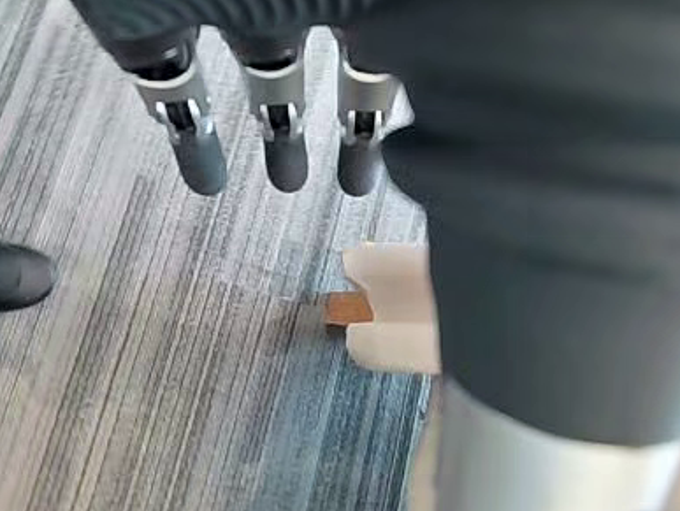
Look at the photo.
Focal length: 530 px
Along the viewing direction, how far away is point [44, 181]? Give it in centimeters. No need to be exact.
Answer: 53 cm
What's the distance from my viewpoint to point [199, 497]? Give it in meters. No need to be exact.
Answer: 0.58 m
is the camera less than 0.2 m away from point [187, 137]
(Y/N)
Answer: Y
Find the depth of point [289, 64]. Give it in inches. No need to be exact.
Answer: 5 in
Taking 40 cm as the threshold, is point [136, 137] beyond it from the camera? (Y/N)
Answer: Y
